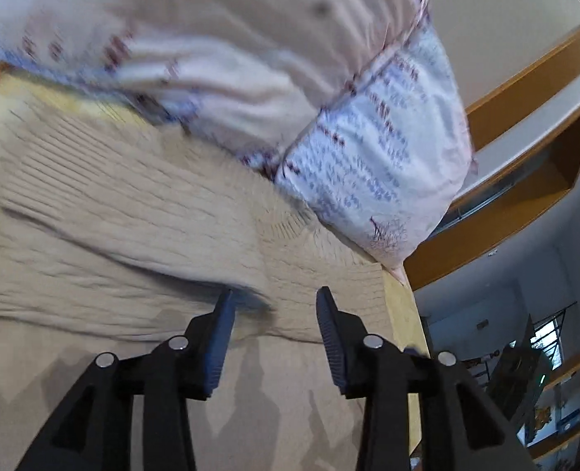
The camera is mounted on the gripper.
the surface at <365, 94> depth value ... 11.6 inches
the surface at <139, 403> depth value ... 3.8 inches
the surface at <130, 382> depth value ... 2.3 inches
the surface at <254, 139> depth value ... 10.2 inches
